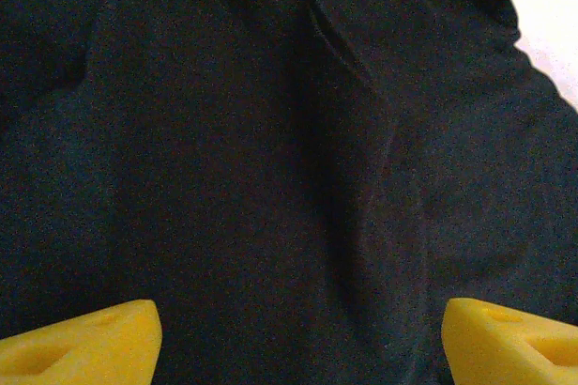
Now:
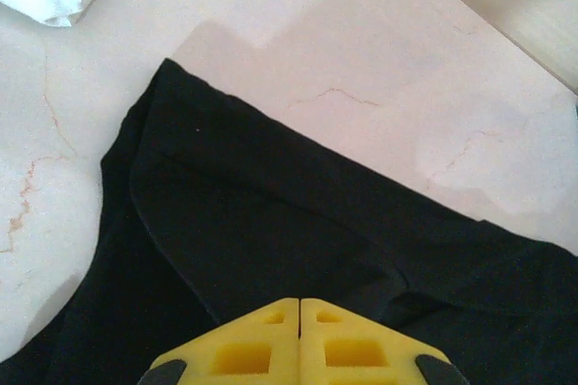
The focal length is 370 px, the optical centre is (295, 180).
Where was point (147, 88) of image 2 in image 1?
out of view
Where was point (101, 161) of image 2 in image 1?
out of view
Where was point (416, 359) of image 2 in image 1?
on the gripper
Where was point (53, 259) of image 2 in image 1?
out of view
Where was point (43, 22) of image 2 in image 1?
out of view
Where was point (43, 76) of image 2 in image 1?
out of view
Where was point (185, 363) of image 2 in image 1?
on the gripper
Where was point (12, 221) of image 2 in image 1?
out of view
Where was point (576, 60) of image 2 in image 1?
out of view
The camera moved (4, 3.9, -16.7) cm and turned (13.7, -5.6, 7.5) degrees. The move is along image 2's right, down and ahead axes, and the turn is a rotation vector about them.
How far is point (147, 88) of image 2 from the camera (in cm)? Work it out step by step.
Match in image 1: out of view, so can't triangulate
Depth ≈ 27.6 cm
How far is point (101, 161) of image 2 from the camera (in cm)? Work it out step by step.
Match in image 1: out of view, so can't triangulate
Depth ≈ 24.9 cm
